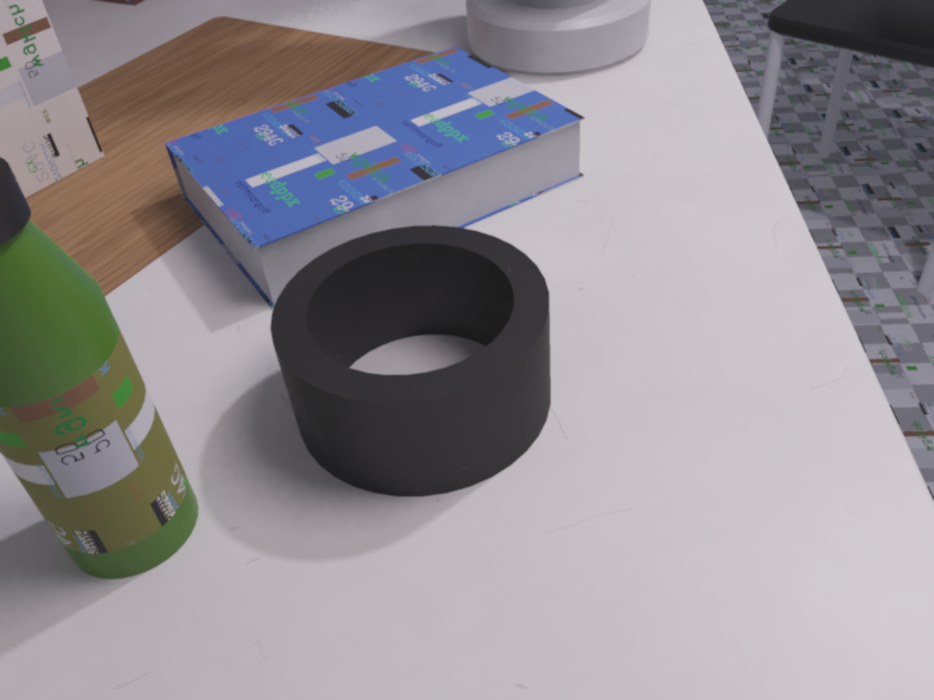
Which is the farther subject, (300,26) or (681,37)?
(300,26)

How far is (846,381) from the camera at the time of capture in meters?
0.329

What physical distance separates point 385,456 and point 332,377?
1.29 inches

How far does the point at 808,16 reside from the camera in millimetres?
1531

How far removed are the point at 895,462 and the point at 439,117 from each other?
0.904ft

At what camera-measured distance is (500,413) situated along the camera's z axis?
0.948 ft

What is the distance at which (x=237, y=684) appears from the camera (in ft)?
0.833

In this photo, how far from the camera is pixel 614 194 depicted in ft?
1.448

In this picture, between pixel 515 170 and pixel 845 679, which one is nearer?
pixel 845 679

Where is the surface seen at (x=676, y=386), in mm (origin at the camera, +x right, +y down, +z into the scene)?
(82, 14, 334)

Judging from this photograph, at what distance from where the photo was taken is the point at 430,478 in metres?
0.296

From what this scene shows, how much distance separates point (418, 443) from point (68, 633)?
0.416 ft

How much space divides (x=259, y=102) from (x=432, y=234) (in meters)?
0.275

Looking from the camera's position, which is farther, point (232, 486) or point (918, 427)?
point (918, 427)

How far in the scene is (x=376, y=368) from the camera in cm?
35.5

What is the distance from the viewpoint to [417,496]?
0.991 feet

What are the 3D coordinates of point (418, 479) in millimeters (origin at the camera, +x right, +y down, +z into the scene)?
(-17, 45, 296)
